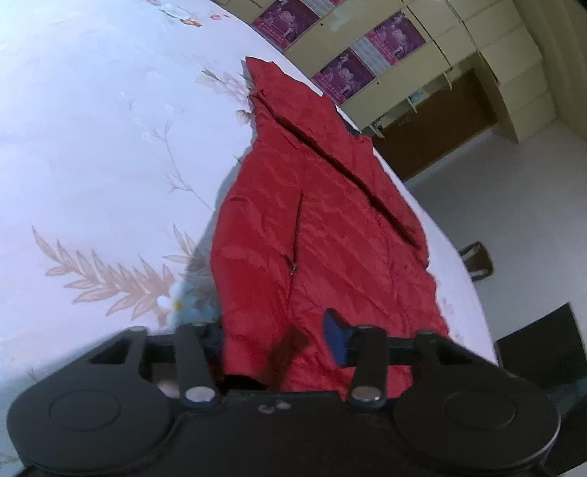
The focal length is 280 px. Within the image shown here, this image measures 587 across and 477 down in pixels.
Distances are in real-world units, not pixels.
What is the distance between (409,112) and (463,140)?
2.906 ft

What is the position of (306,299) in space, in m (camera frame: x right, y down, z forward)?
(0.008, 0.038, 0.171)

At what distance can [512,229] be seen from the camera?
2.11 meters

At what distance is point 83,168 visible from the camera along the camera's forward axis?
0.12 meters

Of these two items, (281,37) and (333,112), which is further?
(281,37)

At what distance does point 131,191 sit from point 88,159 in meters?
0.03

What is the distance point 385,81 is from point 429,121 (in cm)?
100.8

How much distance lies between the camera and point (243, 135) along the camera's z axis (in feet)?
0.87

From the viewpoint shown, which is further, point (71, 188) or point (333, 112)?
point (333, 112)

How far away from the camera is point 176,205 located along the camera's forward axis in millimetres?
162

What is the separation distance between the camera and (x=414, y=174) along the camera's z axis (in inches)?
137.62

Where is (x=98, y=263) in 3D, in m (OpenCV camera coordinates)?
(-0.091, 0.011, 0.108)

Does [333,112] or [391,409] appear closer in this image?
[391,409]

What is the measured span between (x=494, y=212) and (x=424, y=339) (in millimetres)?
3084

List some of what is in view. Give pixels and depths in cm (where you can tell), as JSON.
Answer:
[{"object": "red padded jacket", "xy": [329, 224]}, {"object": "flowered bedsheet", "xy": [82, 142], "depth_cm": 12.6}]

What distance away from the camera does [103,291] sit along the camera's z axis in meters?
0.10

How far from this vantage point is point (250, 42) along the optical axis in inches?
18.93

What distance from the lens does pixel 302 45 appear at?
2082 millimetres
